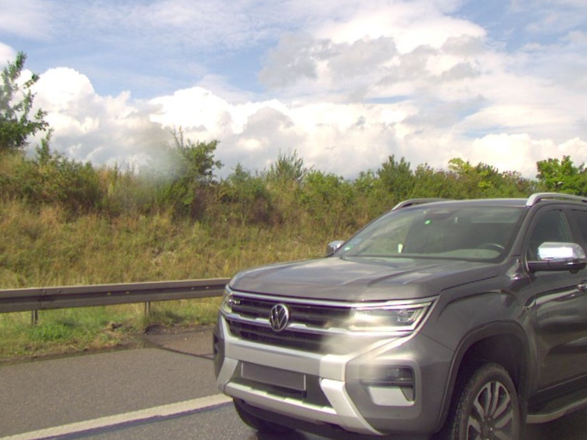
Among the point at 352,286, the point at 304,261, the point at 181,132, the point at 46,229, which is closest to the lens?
the point at 352,286

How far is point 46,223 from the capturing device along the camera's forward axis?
16.2m

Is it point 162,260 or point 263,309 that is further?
point 162,260

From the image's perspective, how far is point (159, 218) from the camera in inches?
772

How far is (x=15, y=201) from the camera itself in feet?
53.5

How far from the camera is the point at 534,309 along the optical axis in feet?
14.3

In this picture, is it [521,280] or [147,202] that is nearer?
[521,280]

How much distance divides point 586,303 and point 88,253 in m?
13.2

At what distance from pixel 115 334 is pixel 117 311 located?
1854 millimetres

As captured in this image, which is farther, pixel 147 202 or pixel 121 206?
pixel 147 202

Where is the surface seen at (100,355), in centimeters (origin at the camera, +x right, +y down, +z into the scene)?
(-563, 380, 1839)

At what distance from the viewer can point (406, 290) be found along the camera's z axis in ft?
11.8

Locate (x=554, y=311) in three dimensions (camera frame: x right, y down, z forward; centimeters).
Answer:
(173, 59, 456)

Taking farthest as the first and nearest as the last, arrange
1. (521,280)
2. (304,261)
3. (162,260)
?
(162,260), (304,261), (521,280)

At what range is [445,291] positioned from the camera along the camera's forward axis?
369 cm

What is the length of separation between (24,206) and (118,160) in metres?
5.09

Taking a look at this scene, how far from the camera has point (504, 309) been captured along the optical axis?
12.9ft

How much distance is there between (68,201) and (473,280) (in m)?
16.1

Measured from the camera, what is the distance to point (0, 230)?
48.4ft

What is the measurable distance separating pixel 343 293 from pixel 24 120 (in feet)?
59.3

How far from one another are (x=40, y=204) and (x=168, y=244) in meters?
3.76

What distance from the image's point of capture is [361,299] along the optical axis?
142 inches

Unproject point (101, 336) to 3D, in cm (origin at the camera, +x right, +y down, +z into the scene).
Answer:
(-268, 157, 882)
